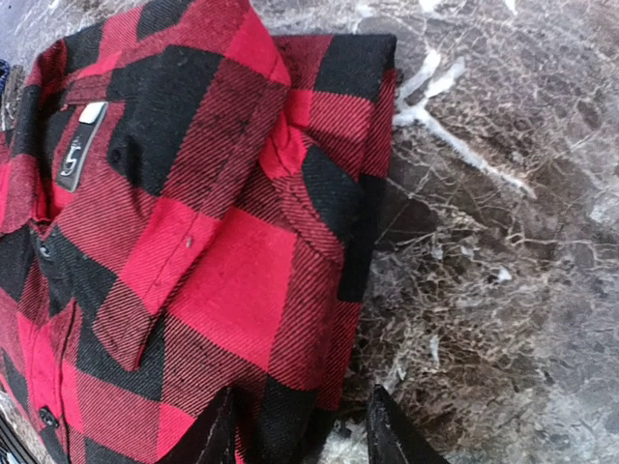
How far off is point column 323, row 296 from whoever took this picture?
approx. 79 mm
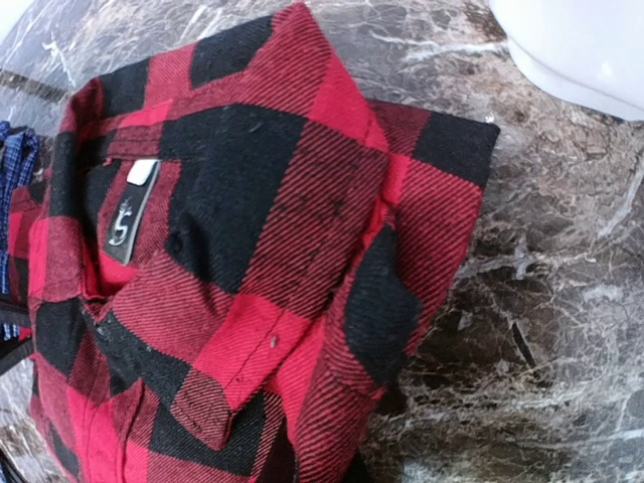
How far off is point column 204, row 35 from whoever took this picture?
approx. 150 mm
